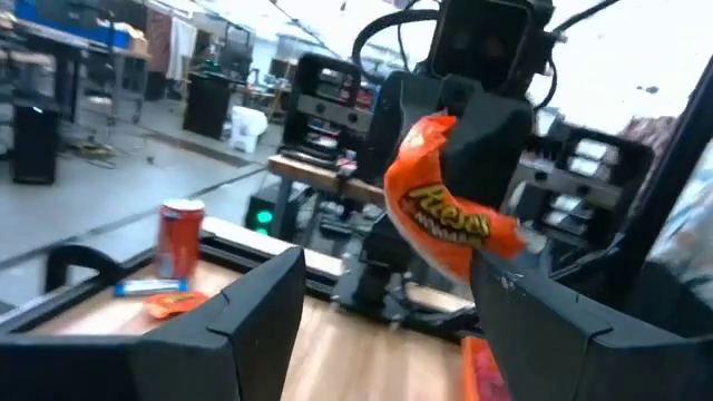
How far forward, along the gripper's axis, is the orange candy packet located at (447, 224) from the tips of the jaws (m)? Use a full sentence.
Moving straight along its axis, the tool tip reaches the level of the orange candy packet located at (447, 224) after 0.007 m.

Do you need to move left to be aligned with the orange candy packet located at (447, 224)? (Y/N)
N

